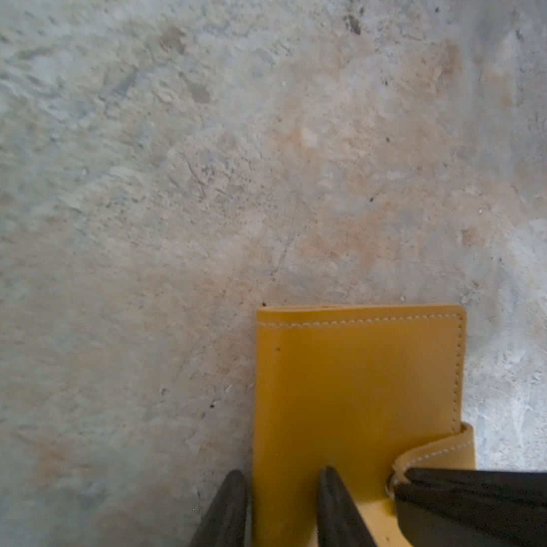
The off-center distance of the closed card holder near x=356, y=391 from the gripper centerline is 2.1 cm right.
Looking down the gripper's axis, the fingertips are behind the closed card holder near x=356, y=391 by 0.9 cm.
